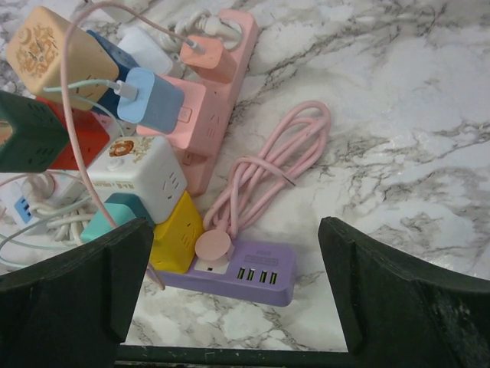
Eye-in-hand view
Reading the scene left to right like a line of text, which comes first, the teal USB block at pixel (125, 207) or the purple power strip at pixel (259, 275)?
the teal USB block
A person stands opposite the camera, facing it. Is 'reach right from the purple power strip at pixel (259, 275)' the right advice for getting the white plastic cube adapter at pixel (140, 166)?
yes
